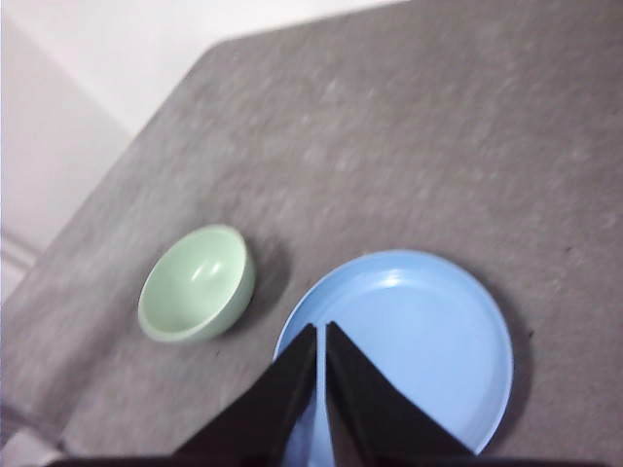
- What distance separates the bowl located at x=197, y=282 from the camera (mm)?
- 534 mm
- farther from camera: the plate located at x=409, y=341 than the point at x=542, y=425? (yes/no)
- yes
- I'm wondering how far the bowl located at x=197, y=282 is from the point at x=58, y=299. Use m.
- 0.263 m
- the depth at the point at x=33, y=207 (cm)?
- 125.2 cm
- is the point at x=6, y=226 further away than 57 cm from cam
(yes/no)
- yes
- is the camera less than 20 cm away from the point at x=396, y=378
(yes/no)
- no
